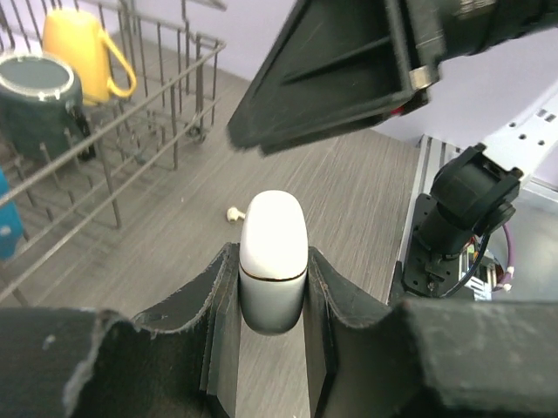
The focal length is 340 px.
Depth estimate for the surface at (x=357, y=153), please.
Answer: Approximately 61.5 cm.
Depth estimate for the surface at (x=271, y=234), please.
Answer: Approximately 11.2 cm.
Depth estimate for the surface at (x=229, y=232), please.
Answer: Approximately 43.3 cm.
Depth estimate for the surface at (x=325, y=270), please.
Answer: Approximately 10.9 cm.
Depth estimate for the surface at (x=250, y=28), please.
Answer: Approximately 70.0 cm.
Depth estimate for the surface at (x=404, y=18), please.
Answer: Approximately 15.5 cm.
